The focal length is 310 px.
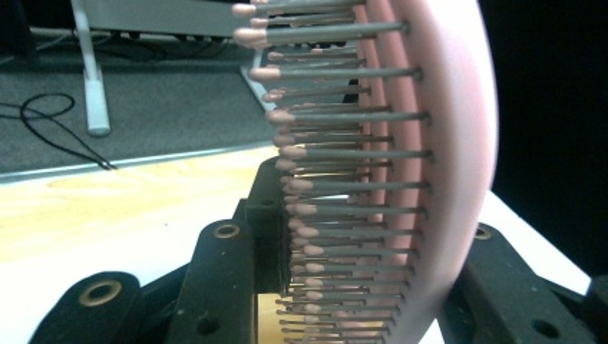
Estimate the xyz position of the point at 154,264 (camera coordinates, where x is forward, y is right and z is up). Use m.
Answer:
(0.233, -0.113, -0.069)

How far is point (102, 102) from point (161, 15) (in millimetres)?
453

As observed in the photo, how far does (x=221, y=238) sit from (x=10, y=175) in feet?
4.086

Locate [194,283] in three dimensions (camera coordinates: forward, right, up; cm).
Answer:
(5.8, -2.1, -2.1)

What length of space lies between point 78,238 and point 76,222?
1.7 cm

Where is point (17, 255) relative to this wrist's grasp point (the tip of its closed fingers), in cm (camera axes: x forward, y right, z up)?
(11.6, -22.2, -5.5)

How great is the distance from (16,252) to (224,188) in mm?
169

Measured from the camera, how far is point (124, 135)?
1195 millimetres

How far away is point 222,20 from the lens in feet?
4.813

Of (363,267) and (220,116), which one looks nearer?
(363,267)

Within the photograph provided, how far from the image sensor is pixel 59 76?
1.343m

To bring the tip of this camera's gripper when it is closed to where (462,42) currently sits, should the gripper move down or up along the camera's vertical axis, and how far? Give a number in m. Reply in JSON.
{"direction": "up", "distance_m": 0.027}

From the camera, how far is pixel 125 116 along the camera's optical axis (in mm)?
1274

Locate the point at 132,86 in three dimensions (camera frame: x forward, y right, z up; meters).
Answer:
(1.433, -0.794, 0.397)

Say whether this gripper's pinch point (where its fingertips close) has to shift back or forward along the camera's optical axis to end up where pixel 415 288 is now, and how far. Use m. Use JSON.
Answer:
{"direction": "back", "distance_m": 0.045}

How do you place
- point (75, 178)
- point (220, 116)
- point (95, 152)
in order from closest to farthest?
point (75, 178)
point (95, 152)
point (220, 116)

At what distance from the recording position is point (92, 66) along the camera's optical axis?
1.292 meters

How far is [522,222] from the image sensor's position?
387 mm

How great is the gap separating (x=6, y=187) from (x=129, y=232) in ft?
0.413

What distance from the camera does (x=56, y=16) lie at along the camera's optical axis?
54.64 inches

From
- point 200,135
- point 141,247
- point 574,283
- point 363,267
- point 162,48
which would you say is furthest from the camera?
point 162,48

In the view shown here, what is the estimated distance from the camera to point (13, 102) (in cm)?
116.7

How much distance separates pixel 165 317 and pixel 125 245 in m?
0.210

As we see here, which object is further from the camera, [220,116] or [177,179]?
[220,116]

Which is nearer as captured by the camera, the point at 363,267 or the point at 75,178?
the point at 363,267

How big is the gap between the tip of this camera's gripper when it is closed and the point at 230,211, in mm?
198

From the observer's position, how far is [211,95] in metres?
1.540
